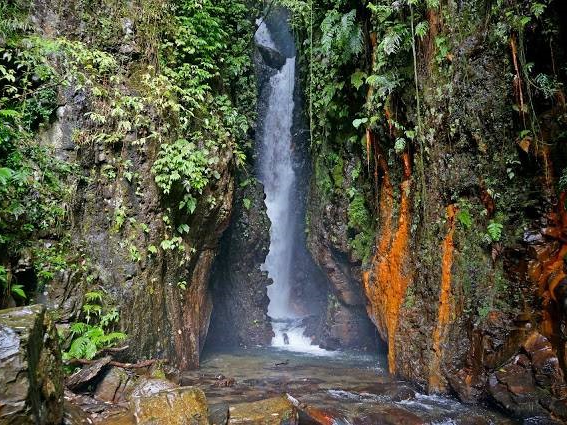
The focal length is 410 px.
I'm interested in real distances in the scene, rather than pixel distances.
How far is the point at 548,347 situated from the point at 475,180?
9.95ft

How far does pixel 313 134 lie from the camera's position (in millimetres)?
13602

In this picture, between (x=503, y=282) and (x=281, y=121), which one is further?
(x=281, y=121)

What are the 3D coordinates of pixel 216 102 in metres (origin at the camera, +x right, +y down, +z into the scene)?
(-1.74, -2.86, 10.62)

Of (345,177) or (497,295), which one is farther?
(345,177)

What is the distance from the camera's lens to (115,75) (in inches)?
334

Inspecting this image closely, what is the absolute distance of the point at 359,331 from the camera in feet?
44.8

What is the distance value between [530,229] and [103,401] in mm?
7268

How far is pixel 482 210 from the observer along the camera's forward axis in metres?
7.34

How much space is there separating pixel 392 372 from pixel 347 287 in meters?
4.37

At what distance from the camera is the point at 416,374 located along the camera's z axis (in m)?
8.28

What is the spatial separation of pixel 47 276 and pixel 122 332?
160cm

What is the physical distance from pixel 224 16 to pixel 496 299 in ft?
34.2

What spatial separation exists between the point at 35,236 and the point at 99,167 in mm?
1821

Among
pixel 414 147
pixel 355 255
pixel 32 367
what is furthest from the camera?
pixel 355 255

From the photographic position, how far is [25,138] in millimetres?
7040

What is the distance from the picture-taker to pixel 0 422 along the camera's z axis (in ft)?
10.8

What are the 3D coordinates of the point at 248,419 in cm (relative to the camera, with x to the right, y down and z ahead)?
(-50, 300, 591)

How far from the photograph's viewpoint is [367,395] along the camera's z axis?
7.99 meters

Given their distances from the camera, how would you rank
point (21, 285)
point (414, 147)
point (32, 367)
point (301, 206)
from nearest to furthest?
point (32, 367) → point (21, 285) → point (414, 147) → point (301, 206)

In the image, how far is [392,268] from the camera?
30.9 feet

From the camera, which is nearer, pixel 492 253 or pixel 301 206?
pixel 492 253

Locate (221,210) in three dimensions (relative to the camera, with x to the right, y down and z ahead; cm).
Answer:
(-160, -5, 1055)
